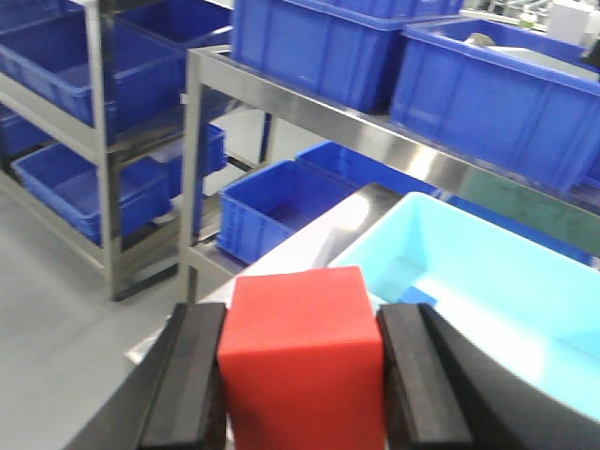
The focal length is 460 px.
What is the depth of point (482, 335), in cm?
55.0
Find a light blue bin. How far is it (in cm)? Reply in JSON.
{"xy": [519, 299], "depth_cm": 57.7}
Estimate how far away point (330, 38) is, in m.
0.847
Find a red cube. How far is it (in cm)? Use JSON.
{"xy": [301, 349], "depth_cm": 9.3}
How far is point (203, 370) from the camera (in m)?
0.088
